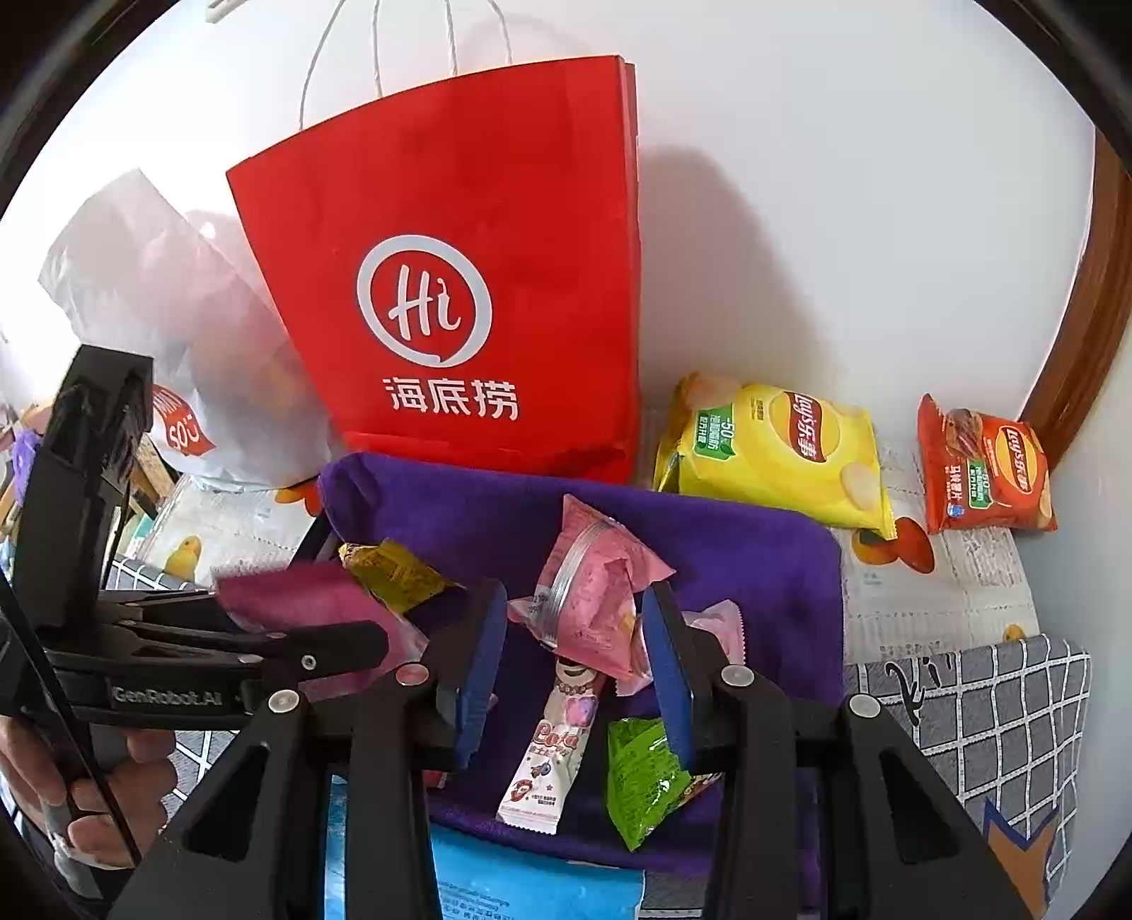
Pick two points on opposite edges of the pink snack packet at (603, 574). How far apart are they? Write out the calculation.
Physical size ≈ 7.7 cm
Edges: (562, 657), (627, 529)
Size in the image = √((627 − 562)² + (657 − 529)²) = 144 px
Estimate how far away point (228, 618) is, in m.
0.146
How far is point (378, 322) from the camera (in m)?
0.225
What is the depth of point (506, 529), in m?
0.291
